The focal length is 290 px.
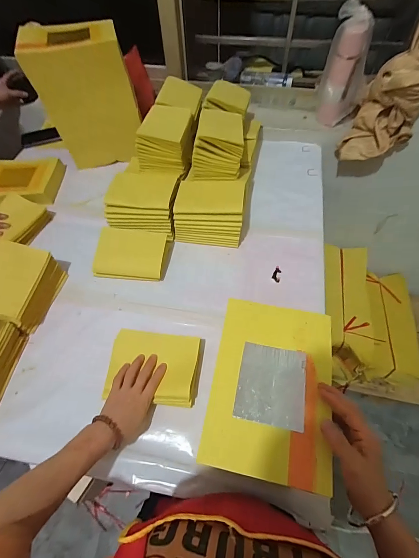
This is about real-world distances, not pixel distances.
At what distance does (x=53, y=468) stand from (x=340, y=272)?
3.874 ft

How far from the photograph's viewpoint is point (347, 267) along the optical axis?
125.5cm

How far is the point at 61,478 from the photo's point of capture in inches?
15.14

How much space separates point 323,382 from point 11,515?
405 mm

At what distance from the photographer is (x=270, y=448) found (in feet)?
1.165

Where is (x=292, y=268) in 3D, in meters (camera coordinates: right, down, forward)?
(0.202, -0.025, 0.711)

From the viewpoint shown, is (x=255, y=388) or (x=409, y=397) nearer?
(x=255, y=388)

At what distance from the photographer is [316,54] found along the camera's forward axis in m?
1.106

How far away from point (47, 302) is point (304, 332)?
1.858ft

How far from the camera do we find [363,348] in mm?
1073

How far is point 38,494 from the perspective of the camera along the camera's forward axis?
0.360m

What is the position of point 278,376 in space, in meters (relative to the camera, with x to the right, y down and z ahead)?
(0.095, 0.134, 0.404)

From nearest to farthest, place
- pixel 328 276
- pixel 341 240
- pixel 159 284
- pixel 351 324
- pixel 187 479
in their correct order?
pixel 187 479, pixel 159 284, pixel 351 324, pixel 328 276, pixel 341 240

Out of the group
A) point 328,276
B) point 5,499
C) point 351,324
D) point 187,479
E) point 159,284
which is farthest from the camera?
point 328,276

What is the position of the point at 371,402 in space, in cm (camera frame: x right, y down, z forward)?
(76.4, 58.3, 138.1)

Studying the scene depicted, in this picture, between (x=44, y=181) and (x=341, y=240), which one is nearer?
(x=44, y=181)

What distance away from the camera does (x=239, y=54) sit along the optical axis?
3.749 ft

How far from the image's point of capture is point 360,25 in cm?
74.6

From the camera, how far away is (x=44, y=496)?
0.364 metres

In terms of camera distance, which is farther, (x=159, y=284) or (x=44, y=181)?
(x=44, y=181)

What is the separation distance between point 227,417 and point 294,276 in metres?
0.412

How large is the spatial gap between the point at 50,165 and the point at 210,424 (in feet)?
2.982

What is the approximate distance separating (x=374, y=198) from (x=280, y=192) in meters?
0.741
